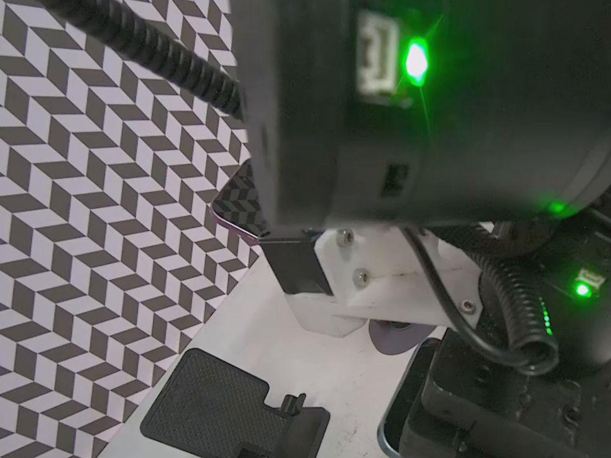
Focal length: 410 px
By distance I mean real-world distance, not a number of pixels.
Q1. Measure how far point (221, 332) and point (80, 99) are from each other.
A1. approx. 285 millimeters

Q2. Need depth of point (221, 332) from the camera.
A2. approx. 600 millimeters

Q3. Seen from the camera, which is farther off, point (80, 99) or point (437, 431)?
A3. point (80, 99)

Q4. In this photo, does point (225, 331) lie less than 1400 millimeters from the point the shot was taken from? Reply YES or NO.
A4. YES

